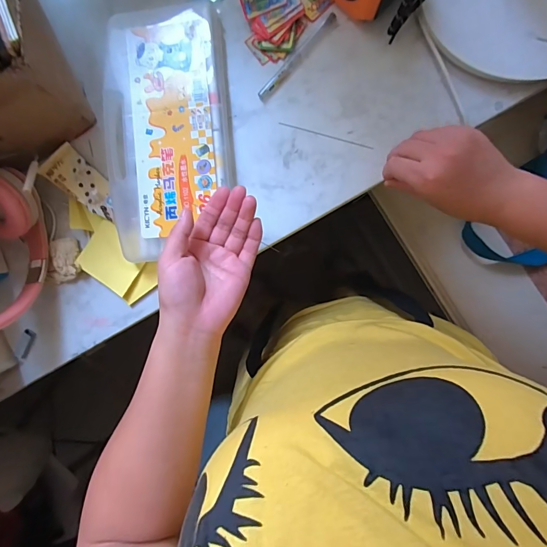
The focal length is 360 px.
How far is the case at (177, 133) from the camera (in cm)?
41.8
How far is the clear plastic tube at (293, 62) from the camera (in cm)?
41.1
